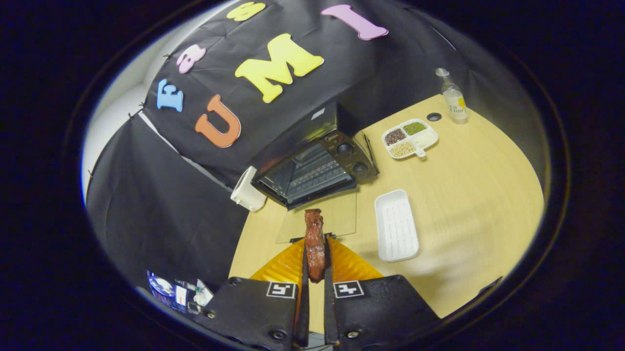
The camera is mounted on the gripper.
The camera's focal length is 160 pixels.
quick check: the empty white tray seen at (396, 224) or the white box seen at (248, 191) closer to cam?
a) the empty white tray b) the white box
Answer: a)
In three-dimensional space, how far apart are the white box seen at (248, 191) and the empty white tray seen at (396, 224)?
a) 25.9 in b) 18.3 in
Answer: a)
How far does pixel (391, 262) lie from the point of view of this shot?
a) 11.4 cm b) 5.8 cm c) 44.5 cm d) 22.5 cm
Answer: d)
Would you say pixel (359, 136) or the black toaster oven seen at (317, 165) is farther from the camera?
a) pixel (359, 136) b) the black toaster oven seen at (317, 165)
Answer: b)
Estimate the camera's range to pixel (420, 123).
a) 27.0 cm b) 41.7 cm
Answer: b)
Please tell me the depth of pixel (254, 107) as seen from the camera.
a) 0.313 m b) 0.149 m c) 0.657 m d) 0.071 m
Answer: c)
